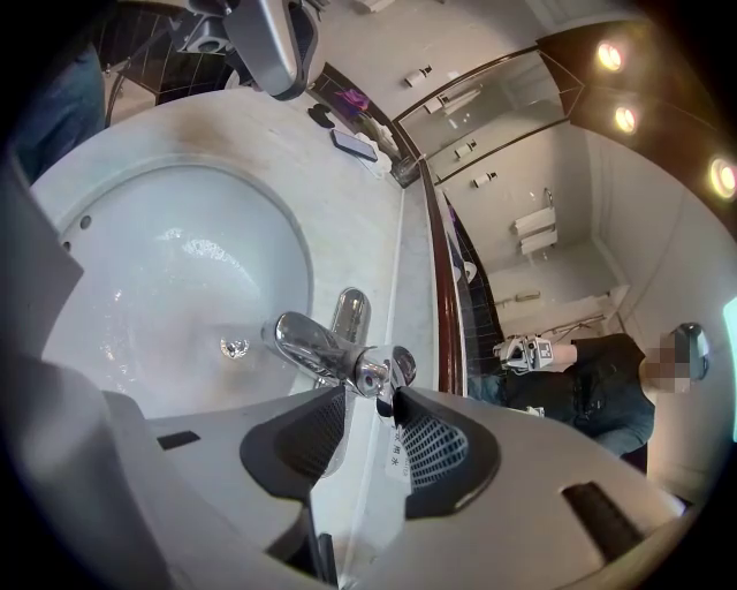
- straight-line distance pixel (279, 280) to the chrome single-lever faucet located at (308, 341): 0.182 m.
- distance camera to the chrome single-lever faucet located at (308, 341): 0.118 m.
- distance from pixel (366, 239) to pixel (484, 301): 1.673 m.
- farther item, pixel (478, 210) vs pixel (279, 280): Pixel (478, 210).
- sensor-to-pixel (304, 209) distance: 0.267 m.
